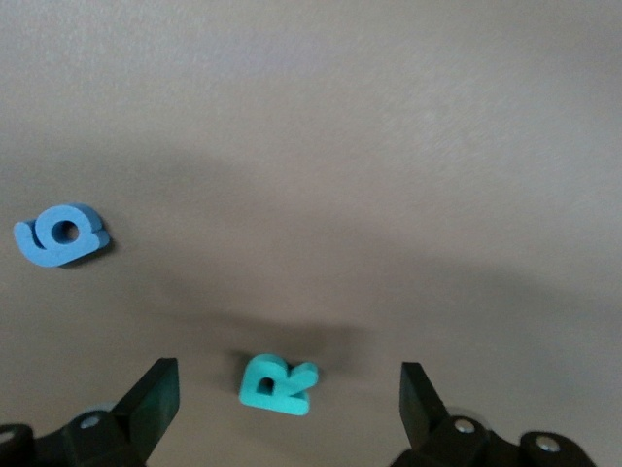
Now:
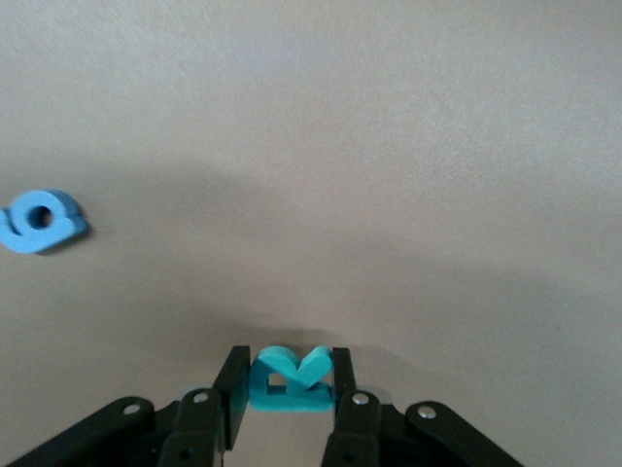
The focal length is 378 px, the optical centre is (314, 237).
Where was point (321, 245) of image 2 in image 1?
[341, 265]
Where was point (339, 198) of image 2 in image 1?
[361, 221]
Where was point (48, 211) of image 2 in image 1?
[73, 226]
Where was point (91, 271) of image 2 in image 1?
[113, 285]
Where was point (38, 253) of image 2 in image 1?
[61, 267]
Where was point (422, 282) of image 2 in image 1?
[436, 302]
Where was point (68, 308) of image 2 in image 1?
[88, 321]
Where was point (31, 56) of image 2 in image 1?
[61, 71]
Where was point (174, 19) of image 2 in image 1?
[207, 41]
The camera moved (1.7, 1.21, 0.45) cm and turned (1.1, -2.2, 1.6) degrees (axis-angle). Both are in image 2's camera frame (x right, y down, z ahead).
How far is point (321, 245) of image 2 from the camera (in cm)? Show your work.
Match in image 1: (341, 265)
Lens distortion: small
With the camera's turn undone = (341, 265) rotated by (-1.1, 2.2, -1.6) degrees = (357, 271)
Shift in x = 357 - 321 = 36 px
Pixels from centre = 357 - 314 = 43 px
Depth = (focal length * move right - pixels from centre * move ahead) / shift = (378 * 1.7 - 43 * 0.45) / 36 = (642.6 - 19.35) / 36 = 623.25 / 36 = 17.3 cm
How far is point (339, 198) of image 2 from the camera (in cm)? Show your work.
Match in image 1: (361, 221)
Lens distortion: small
With the camera's turn undone = (361, 221) rotated by (-1.1, 2.2, -1.6) degrees = (375, 227)
Shift in x = 375 - 339 = 36 px
Pixels from centre = 375 - 314 = 61 px
Depth = (focal length * move right - pixels from centre * move ahead) / shift = (378 * 1.7 - 61 * 0.45) / 36 = (642.6 - 27.45) / 36 = 615.15 / 36 = 17.1 cm
